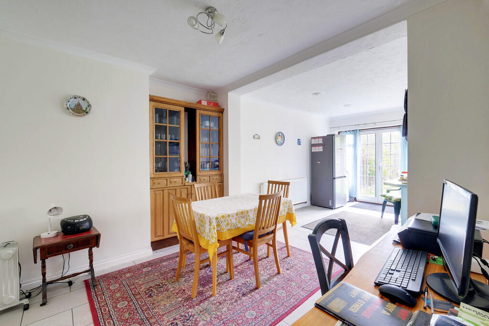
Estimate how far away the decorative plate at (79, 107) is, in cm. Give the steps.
Edges: (64, 106), (91, 106)
Physical span ≈ 28.9 cm
Span in the image = 91 - 64 = 27 px
Focal length ≈ 200 px
Distance = focal length · physical span / span in the image = 200 · 28.9 / 27 = 214.1 cm
